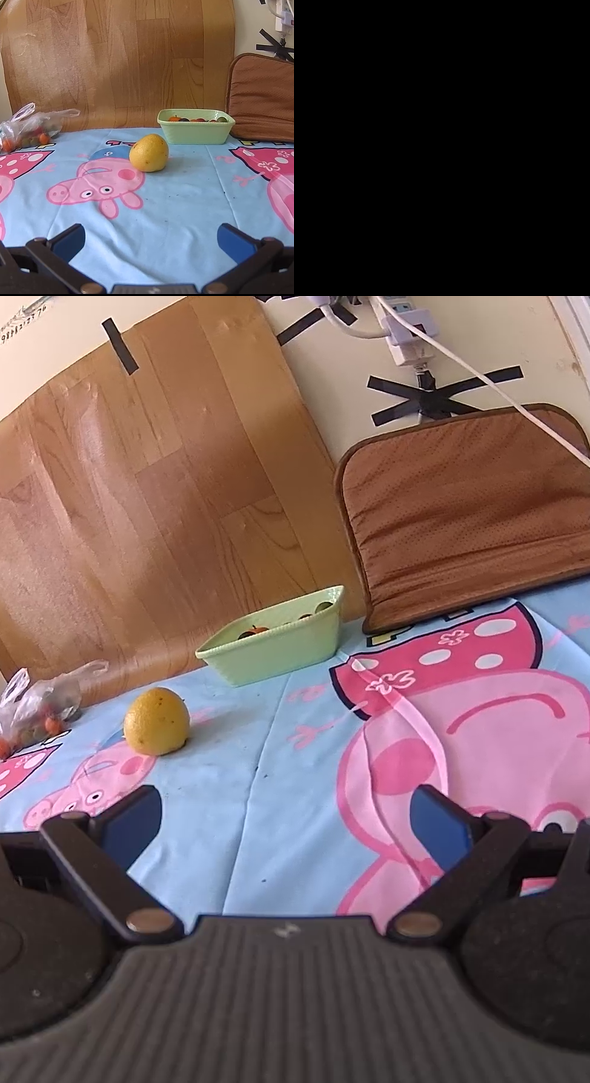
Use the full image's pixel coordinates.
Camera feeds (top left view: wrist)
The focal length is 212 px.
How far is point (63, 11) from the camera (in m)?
0.437
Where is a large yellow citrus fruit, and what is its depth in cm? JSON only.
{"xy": [149, 153], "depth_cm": 31.9}
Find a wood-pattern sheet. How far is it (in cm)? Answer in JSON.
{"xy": [118, 52], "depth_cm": 51.1}
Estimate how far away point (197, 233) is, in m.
0.232
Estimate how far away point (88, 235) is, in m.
0.233
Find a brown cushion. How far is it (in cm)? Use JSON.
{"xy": [276, 101], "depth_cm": 53.3}
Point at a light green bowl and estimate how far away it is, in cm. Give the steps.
Position in the image: (195, 130)
Edges: (160, 126), (232, 127)
Size in pixels = √((232 − 160)² + (127 − 126)²) = 72 px
True size ≈ 15.3 cm
Depth = focal length × true size / size in pixels = 212 × 15.3 / 72 = 45.1 cm
